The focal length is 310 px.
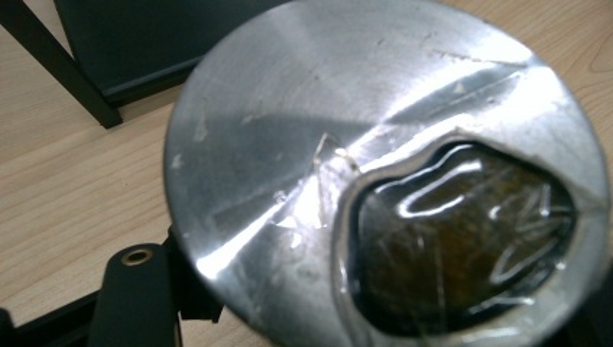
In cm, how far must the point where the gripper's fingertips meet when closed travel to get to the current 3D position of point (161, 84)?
11.1

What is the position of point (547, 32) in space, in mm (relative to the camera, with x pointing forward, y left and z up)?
(228, -178, 103)

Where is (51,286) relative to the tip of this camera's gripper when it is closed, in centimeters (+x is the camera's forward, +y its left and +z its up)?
(1.1, 11.2, -3.9)

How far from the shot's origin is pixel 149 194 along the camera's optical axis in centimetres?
14.3

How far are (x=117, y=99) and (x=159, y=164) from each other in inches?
1.54

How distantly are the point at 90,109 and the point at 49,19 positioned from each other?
0.113 metres

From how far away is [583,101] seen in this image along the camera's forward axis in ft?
0.644

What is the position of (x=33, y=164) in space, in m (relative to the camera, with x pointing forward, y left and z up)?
(0.146, 0.128, 0.004)

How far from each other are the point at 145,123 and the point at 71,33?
0.269 feet

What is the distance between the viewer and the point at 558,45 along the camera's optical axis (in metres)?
0.221

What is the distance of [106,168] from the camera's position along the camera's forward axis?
14.7 centimetres

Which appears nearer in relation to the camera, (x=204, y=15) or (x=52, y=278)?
(x=52, y=278)

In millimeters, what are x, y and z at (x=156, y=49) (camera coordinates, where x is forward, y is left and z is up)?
(176, 84, 70)

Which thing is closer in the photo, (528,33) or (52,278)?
(52,278)

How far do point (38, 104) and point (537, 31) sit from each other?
324 millimetres

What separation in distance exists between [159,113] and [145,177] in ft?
0.121

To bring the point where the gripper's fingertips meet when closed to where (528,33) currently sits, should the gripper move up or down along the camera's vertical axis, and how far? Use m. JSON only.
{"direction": "up", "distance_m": 0.108}

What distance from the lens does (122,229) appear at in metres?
0.135

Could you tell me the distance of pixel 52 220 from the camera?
135mm

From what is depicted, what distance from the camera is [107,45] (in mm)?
177

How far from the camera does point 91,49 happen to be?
0.175 metres

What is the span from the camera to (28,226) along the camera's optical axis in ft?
0.438

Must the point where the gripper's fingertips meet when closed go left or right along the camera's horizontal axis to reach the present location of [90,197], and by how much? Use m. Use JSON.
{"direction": "left", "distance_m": 0.108}

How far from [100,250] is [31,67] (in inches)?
4.75

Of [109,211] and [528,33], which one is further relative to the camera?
[528,33]
